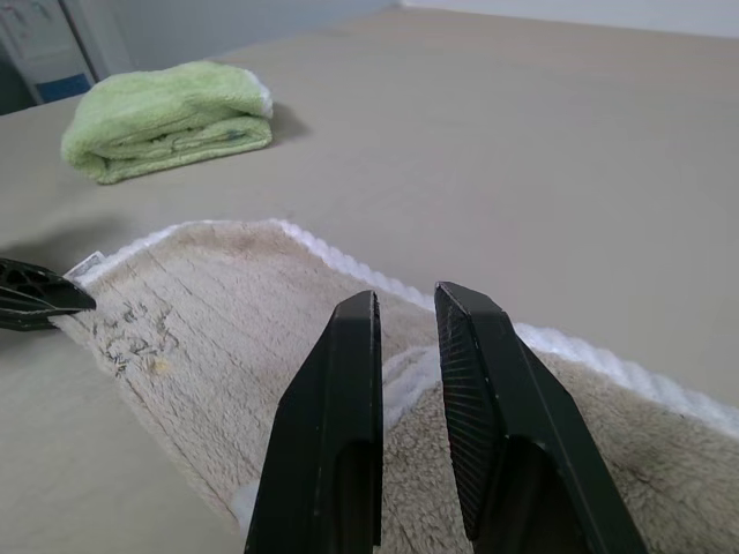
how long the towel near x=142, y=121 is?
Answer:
150 mm
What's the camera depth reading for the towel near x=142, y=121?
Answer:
320 mm
